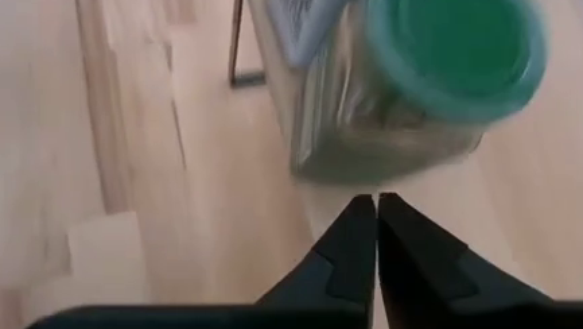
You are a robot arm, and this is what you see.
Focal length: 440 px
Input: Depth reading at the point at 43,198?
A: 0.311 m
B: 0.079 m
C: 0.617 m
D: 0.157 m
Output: A
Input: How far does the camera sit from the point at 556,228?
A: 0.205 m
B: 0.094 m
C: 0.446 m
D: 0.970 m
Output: A
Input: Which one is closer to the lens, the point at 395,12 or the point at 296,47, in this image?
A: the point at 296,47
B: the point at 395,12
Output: B
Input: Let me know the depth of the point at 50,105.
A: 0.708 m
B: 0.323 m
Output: B
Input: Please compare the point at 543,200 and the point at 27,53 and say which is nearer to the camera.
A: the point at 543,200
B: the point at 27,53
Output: A
